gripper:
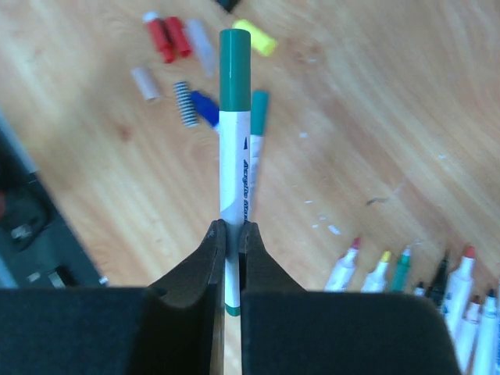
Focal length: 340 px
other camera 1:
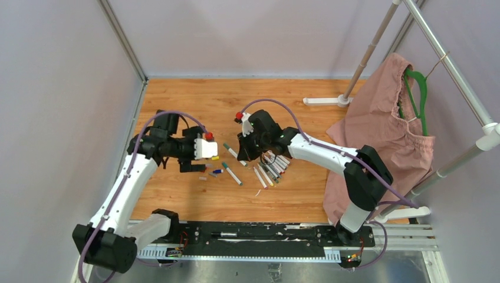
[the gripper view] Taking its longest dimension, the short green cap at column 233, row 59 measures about 3 cm.
